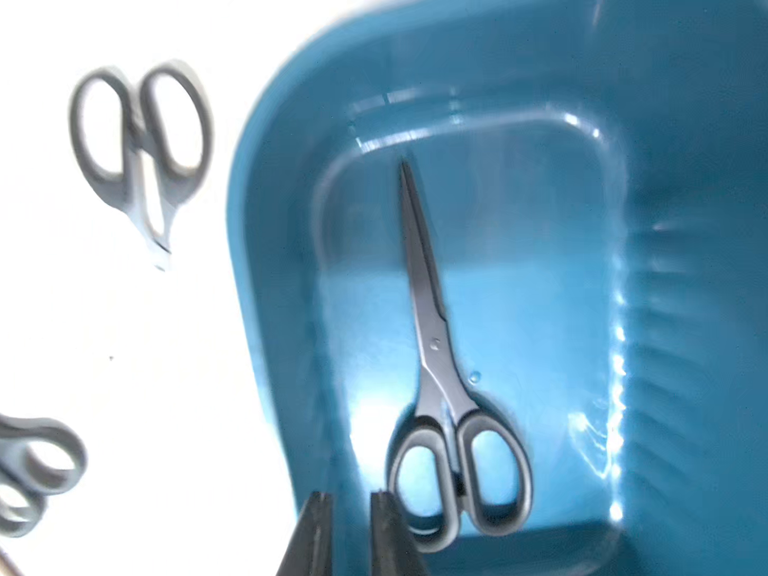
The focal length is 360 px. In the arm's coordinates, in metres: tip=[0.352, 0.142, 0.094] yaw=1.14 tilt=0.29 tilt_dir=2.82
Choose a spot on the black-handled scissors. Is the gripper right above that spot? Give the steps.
Black-handled scissors: pixel (116, 186)
Going straight down, the gripper lands at: (348, 393)
Gap right in the image ≈ -0.105 m
Gap up in the image ≈ 0.089 m
Image right, in the arm's axes = (cos(yaw), sin(yaw)) = (cos(1.14), sin(1.14)) = (0.418, 0.909)
Image up, in the arm's axes = (-sin(yaw), cos(yaw)) = (-0.909, 0.418)
Move = gap right · image right + gap up · image up = -0.105 · (0.418, 0.909) + 0.089 · (-0.909, 0.418) = (-0.125, -0.058) m
New position = tip + move = (0.352, 0.142) + (-0.125, -0.058) = (0.227, 0.084) m
Distance to move = √((-0.125)² + (-0.058)²) = 0.138 m
Lined up (within 0.02 m)? 0.138 ≥ 0.02, so no
